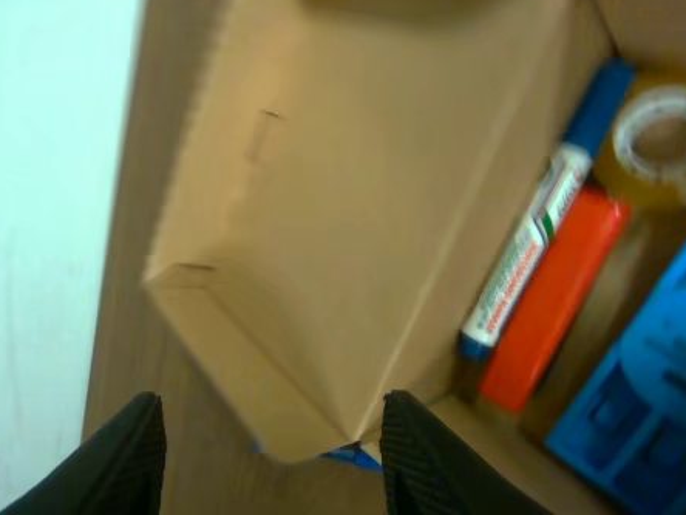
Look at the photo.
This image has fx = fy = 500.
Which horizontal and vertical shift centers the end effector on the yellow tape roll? right: 16.9 cm, up: 1.5 cm
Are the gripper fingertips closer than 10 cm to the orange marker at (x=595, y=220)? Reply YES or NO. NO
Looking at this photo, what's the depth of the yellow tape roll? 21.0 cm
